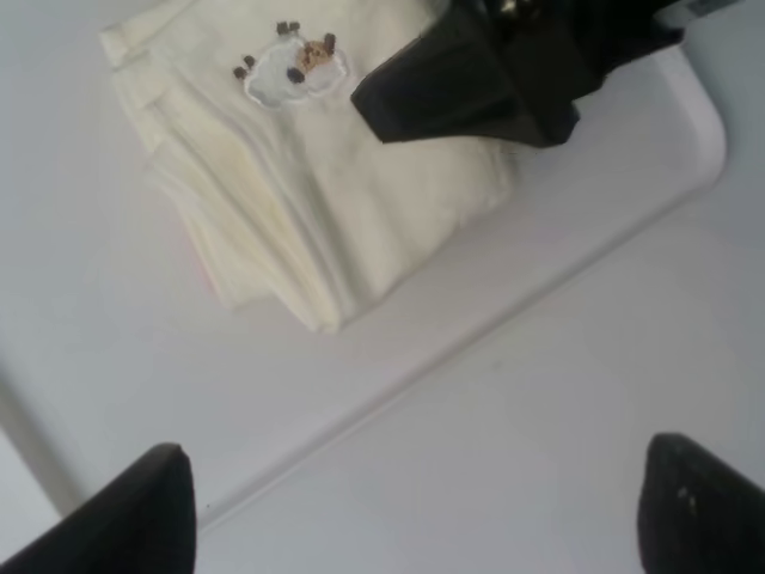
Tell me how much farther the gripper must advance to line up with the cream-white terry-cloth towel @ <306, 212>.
approximately 6.2 inches
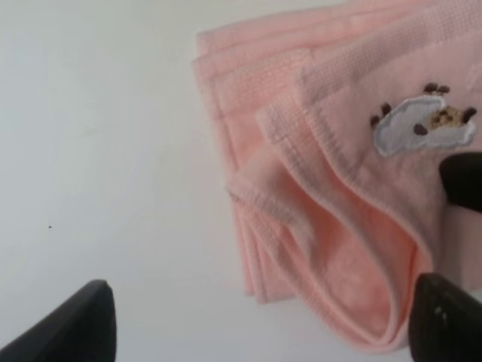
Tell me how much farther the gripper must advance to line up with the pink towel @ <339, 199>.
approximately 3.0 inches
